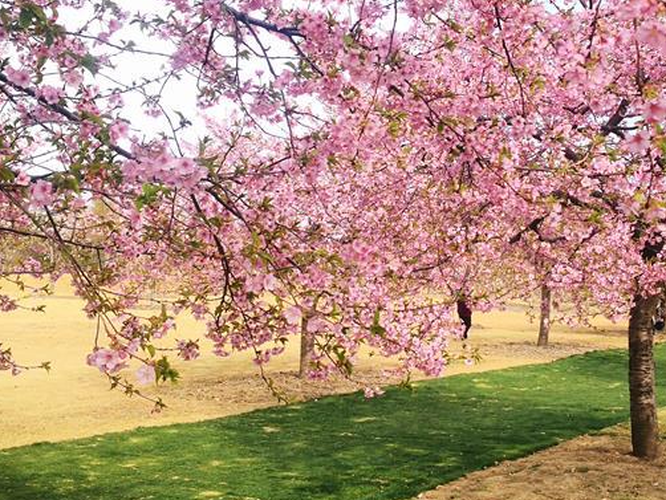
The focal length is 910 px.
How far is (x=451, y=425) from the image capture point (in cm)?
1764

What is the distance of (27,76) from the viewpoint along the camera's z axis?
6106 millimetres

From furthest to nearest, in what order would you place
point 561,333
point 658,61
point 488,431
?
point 561,333
point 488,431
point 658,61

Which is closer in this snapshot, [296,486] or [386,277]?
[386,277]

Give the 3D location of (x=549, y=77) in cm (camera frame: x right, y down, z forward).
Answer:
(183, -146, 751)

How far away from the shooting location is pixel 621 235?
10421 mm

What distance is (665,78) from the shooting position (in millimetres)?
8637

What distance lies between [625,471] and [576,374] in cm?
1361

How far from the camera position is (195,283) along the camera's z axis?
7.04m

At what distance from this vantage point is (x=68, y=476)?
557 inches

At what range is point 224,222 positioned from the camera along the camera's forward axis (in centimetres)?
540

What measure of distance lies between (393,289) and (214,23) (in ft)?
13.9

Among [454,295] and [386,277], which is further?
[454,295]

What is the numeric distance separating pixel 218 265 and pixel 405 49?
1.97m

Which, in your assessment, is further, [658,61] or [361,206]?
[361,206]

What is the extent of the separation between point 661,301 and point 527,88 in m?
7.31

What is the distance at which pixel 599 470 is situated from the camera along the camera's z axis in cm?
1254

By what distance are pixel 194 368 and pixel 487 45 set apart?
77.0ft

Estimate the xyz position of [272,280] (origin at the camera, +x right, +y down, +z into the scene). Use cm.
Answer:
(-35, 18, 562)

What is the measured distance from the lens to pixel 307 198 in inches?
612

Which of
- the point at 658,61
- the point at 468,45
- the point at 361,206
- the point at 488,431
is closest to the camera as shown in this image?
the point at 468,45

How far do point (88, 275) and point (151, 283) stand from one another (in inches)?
239

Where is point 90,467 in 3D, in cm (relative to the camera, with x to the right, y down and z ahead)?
(-363, 329, 1472)
